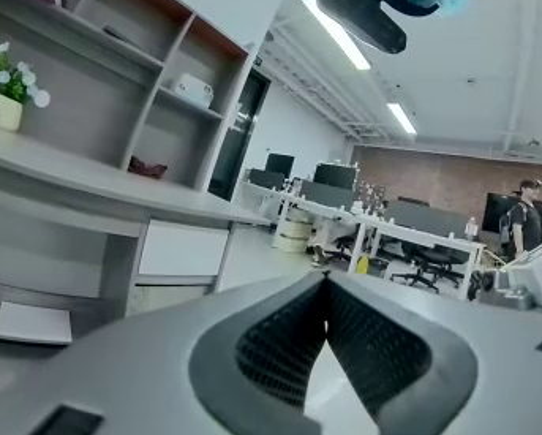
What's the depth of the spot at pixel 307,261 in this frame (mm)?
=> Measured from the camera, the spot at pixel 307,261 is 3120mm away.
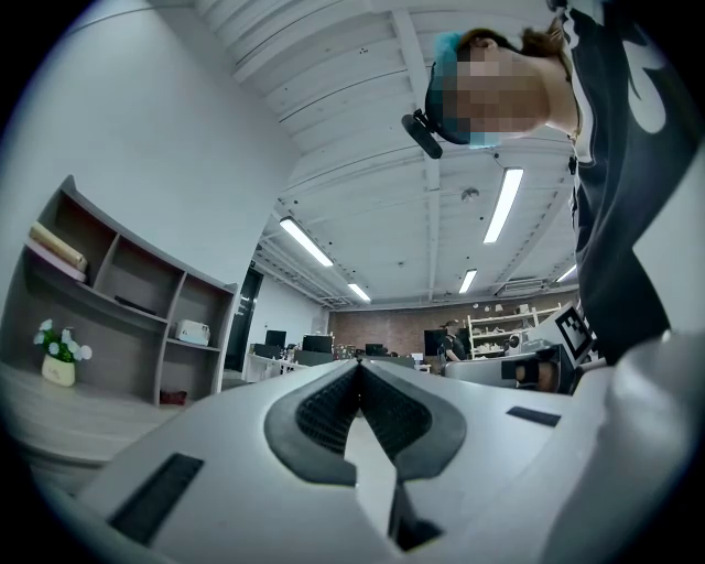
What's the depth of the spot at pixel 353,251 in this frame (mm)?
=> Measured from the camera, the spot at pixel 353,251 is 3240mm away.
